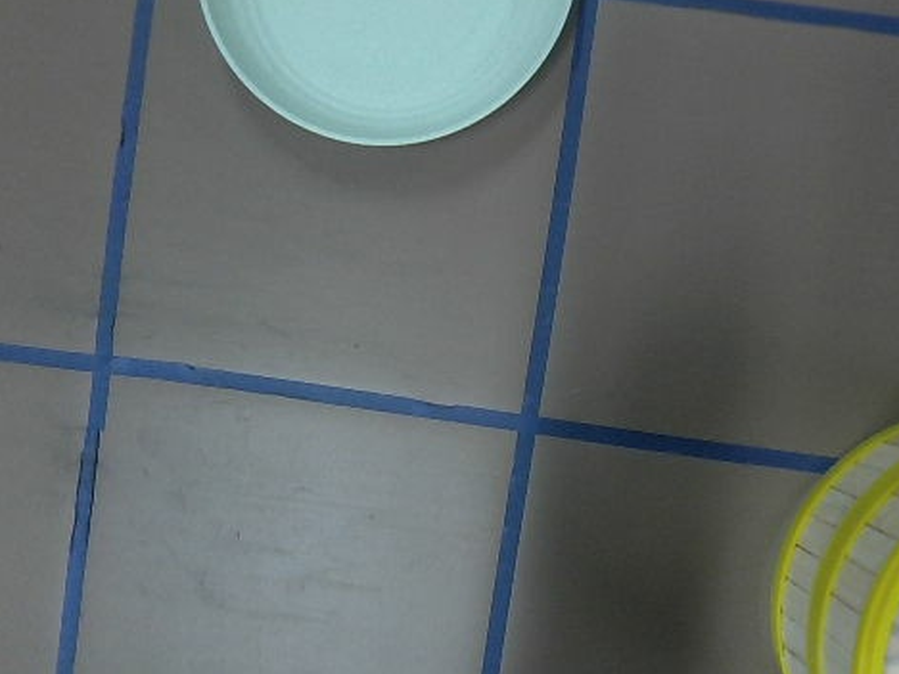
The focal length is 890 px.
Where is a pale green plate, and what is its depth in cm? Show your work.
Position in the image: (374, 33)
Edges: (213, 36), (556, 36)
Size in the image = 556 - 213 = 343 px
True size ≈ 17.8 cm
Distance = focal length * true size / size in the image = 890 * 17.8 / 343 = 46.2 cm
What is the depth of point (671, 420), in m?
0.486
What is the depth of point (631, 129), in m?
0.479
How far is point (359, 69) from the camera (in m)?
0.479
